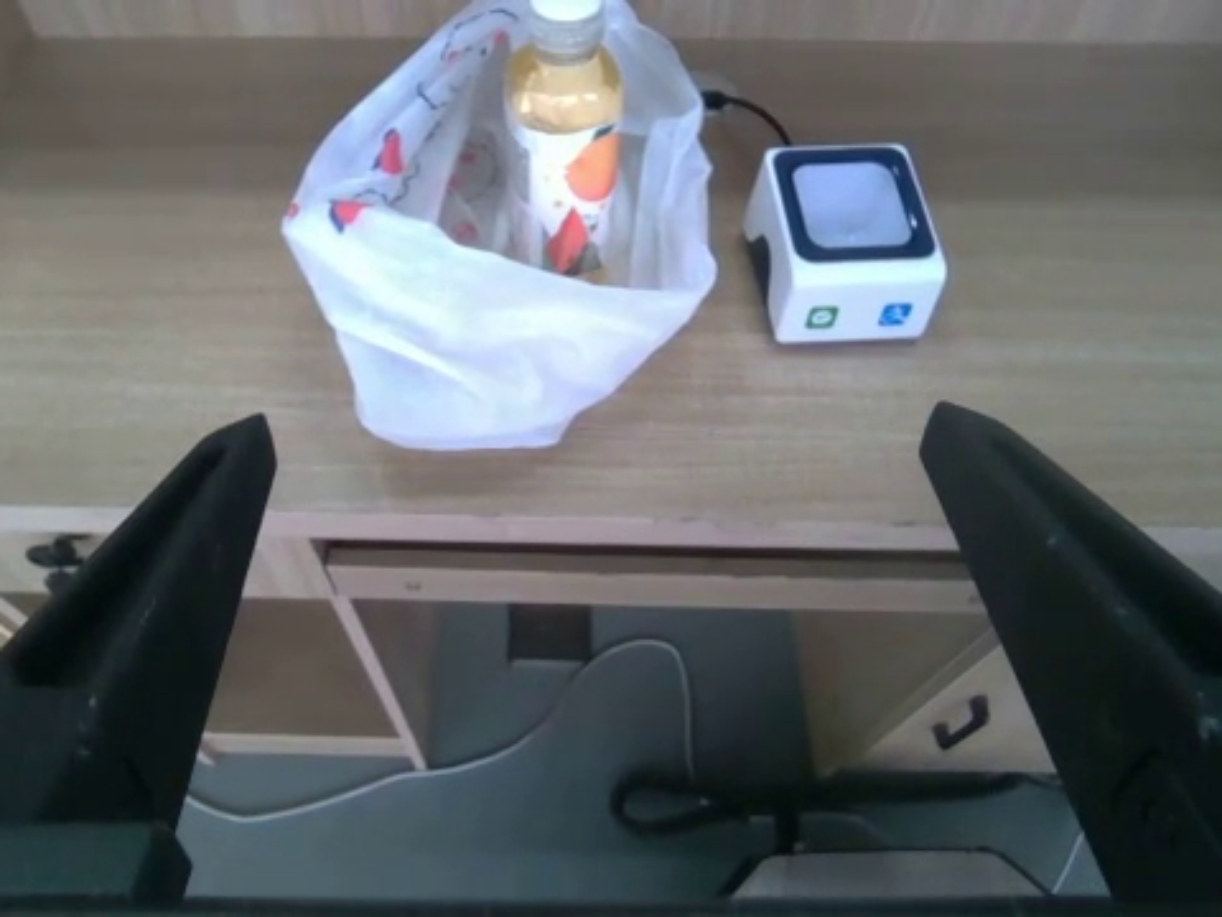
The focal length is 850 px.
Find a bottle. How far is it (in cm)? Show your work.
Position in the image: (563, 87)
Endpoints: (512, 141), (617, 141)
Span in pixels = 617 − 512 = 105 px
Physical span ≈ 5.8 cm
Distance from the camera = focal length × physical span ÷ span in pixels = 850 × 5.8 ÷ 105 = 47.0 cm
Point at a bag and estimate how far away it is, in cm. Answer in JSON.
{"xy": [492, 345], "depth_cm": 43.3}
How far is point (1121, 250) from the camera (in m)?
0.577
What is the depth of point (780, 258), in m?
0.509
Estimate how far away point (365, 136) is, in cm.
50.6
